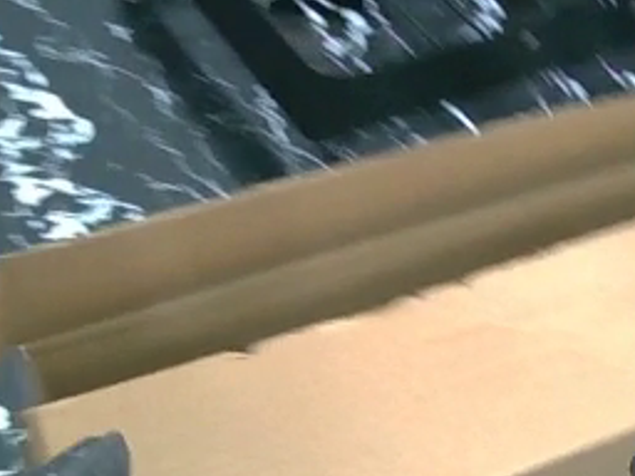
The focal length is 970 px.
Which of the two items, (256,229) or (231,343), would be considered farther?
(231,343)

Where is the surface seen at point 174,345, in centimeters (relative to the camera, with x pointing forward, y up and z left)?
(28.5, -3.2, 4.1)

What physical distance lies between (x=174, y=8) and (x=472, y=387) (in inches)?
18.68

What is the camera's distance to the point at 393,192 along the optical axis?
0.27 m

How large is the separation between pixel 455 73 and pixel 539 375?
34.8cm

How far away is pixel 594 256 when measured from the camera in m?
0.29

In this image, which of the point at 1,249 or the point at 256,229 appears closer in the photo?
the point at 256,229

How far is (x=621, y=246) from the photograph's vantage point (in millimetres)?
296

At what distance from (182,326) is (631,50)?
1.723 feet

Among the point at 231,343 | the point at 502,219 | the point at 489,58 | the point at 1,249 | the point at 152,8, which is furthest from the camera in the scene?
the point at 152,8

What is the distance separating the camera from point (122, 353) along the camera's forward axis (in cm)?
27.6

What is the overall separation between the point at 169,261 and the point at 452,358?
0.270 feet

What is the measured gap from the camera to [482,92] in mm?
625

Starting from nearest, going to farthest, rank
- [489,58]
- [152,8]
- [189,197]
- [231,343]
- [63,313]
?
[63,313]
[231,343]
[189,197]
[489,58]
[152,8]

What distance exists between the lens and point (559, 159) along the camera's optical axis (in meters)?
0.30

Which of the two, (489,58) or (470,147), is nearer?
(470,147)

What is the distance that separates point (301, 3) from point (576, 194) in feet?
1.32

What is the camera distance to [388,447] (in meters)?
0.25

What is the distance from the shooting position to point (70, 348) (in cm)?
26.4

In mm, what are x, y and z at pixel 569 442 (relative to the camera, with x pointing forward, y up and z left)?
(258, -56, -69)

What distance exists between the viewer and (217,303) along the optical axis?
281mm

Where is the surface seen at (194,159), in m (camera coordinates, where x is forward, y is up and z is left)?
(0.578, 0.044, 0.070)

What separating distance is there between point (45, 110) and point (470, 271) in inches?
13.63
